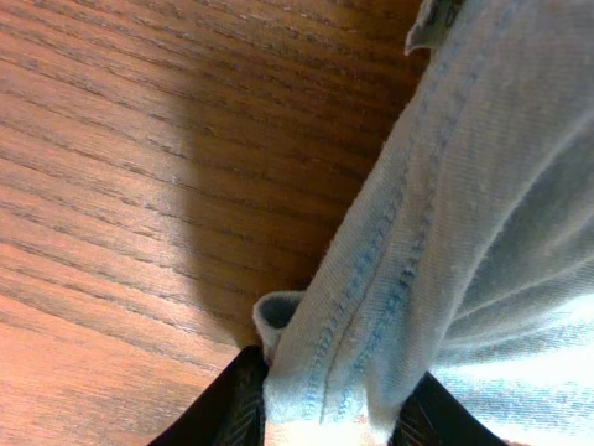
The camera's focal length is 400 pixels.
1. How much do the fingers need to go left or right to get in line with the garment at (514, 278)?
4.0 cm to the right.
